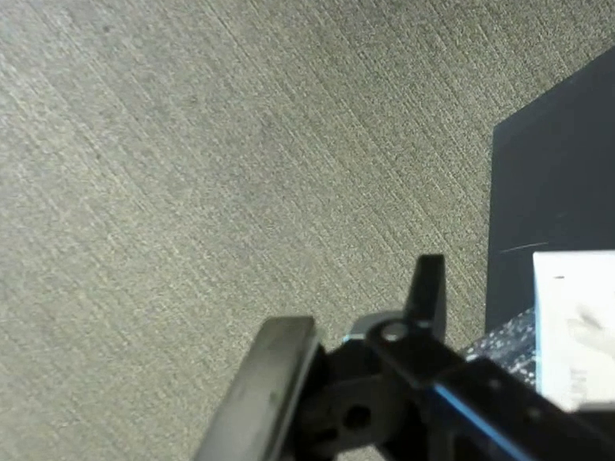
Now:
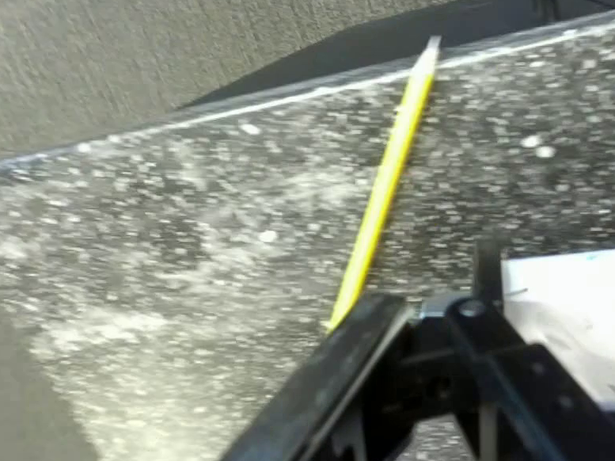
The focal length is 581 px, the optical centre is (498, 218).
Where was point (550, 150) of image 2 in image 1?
out of view
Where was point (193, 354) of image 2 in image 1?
out of view
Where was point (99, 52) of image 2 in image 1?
[268, 244]
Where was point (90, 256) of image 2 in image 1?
out of view
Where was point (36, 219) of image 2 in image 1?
hidden
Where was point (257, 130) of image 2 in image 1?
out of view
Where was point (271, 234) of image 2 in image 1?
out of view
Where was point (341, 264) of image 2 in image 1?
out of view
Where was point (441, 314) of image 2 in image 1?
on the gripper
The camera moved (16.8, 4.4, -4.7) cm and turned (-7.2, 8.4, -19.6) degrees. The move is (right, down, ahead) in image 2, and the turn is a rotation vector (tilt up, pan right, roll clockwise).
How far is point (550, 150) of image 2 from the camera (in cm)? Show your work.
Same point in image 1: out of view, so can't triangulate
Depth by eye ~ 24.3 cm
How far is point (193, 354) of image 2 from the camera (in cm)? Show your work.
Same point in image 1: out of view, so can't triangulate
Depth by eye ~ 28.0 cm
